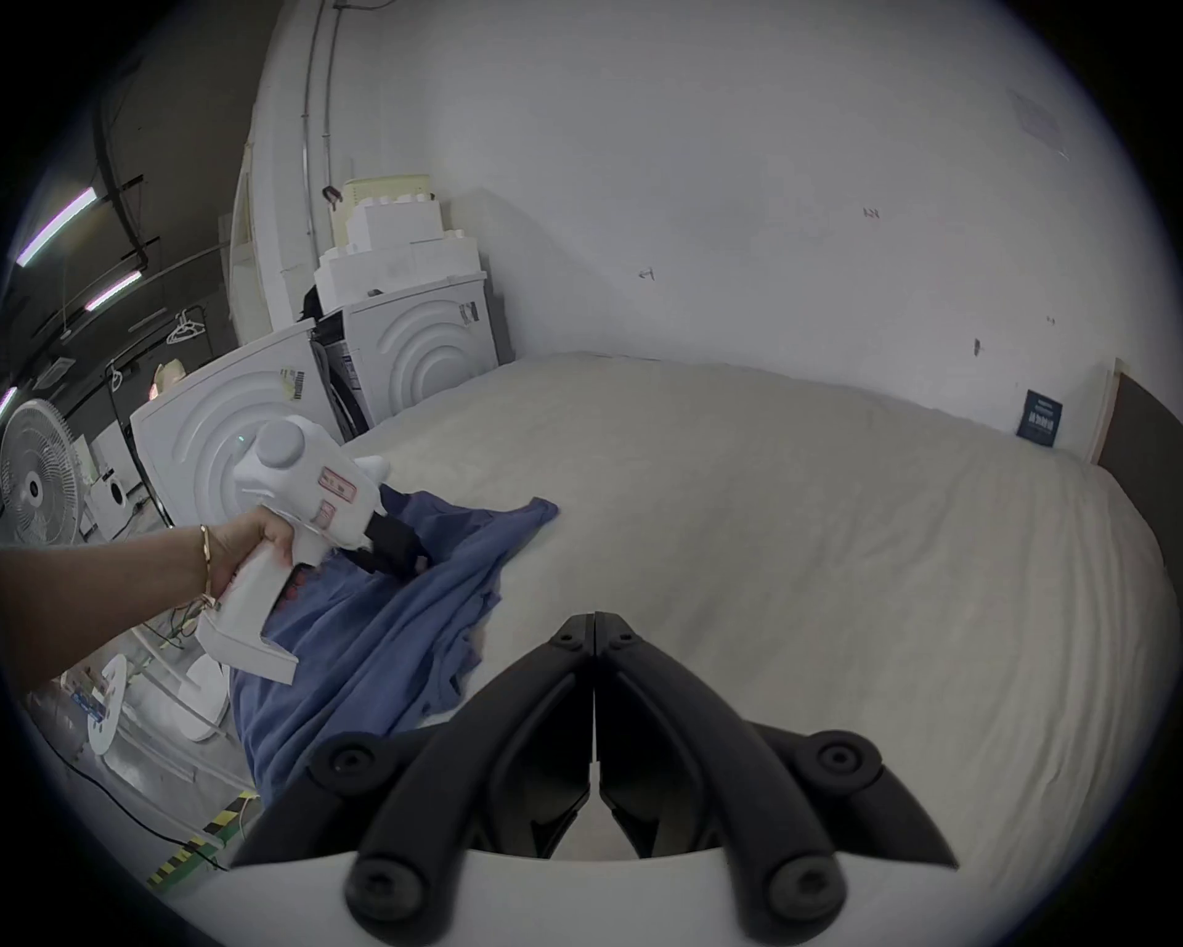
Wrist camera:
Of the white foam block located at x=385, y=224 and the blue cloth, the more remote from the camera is the white foam block.
